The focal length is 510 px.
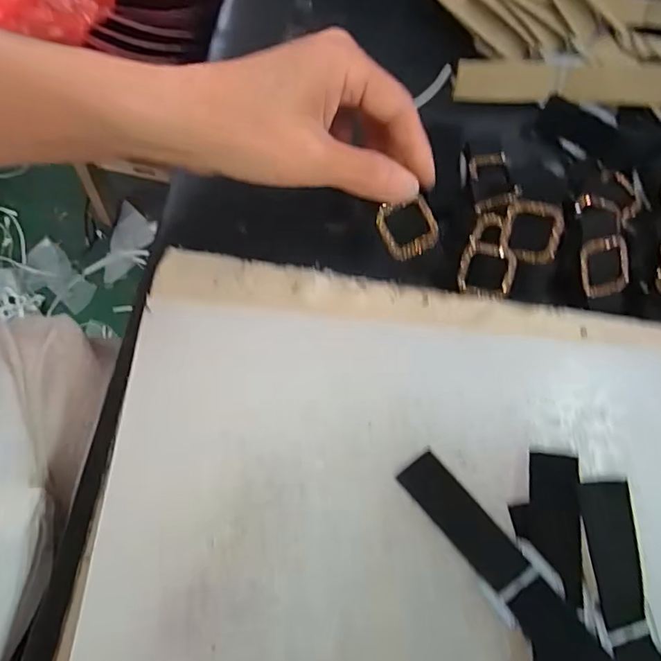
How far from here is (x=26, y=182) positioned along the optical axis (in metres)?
1.123

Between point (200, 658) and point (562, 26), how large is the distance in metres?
0.384

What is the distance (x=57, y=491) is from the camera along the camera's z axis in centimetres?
33.3

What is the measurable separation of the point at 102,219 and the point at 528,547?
43.59 inches

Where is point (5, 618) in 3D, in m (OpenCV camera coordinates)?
(-0.186, 0.165, 0.292)

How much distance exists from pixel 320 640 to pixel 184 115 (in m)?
0.221

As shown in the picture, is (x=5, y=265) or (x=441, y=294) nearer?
(x=441, y=294)

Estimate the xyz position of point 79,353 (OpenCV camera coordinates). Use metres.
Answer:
(-0.194, 0.017, 0.393)

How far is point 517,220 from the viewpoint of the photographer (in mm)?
264

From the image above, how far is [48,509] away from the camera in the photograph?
1.065 feet

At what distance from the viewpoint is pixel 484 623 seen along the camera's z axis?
20.6 cm

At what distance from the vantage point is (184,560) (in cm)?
21.6

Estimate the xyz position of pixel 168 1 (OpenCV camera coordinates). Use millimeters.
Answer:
(-122, -247, 381)

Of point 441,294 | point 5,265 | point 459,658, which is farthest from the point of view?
point 5,265

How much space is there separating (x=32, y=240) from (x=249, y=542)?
1.111 meters

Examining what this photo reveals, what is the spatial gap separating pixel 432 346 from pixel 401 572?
3.89 inches

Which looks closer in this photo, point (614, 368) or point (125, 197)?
point (614, 368)

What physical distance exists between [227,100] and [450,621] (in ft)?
0.761

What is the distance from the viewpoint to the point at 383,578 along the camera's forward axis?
0.211 metres

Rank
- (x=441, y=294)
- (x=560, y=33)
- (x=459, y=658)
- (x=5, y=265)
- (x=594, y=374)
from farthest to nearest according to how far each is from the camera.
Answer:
(x=5, y=265) → (x=560, y=33) → (x=441, y=294) → (x=594, y=374) → (x=459, y=658)

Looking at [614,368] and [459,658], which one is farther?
[614,368]

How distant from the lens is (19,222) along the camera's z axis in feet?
3.644

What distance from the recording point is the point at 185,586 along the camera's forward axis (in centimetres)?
21.3
